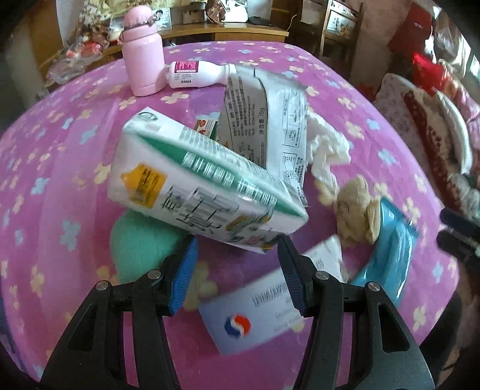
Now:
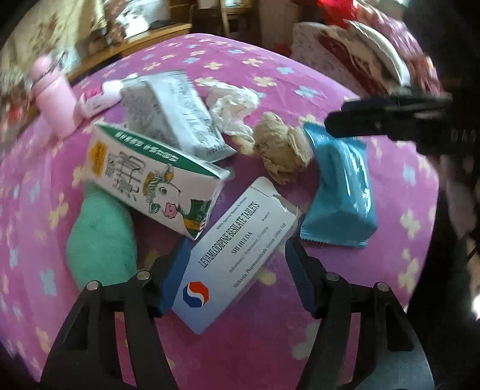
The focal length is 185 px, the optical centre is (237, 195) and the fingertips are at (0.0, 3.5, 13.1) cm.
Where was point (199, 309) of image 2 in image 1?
[235, 340]
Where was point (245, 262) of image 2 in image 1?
[292, 313]
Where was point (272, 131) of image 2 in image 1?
[358, 196]
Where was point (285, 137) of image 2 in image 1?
[365, 207]
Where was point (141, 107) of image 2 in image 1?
[244, 110]
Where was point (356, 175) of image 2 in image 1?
[402, 261]
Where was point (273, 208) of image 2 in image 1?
[333, 271]
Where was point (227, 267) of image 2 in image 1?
[275, 312]
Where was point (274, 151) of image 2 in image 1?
[352, 218]
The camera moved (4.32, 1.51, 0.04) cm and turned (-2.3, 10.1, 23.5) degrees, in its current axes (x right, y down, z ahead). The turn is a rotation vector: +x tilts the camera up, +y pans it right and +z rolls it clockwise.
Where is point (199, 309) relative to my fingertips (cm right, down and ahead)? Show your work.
In image 1: (235, 340)
Lens distortion: too large to triangulate
Depth ≈ 10.4 cm
Right of the camera ≈ -2.6 cm
Down from the camera ≈ 7.6 cm
Offset = (right, down, depth) − fingertips = (-2.6, 7.6, 10.4) − (0.0, 3.5, 13.1) = (-2.6, 4.1, -2.7) cm
If I closed now, would that point be between the fingertips? no
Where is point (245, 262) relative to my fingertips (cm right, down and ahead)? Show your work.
In image 1: (292, 313)
Lens distortion: too large to triangulate
Depth ≈ 11.9 cm
Right of the camera ≈ 0.5 cm
Down from the camera ≈ 4.5 cm
Offset = (right, down, depth) − fingertips = (0.5, 4.5, 11.9) − (0.0, 3.5, 13.1) = (0.5, 1.0, -1.2) cm
If I closed now, would that point be between the fingertips? yes
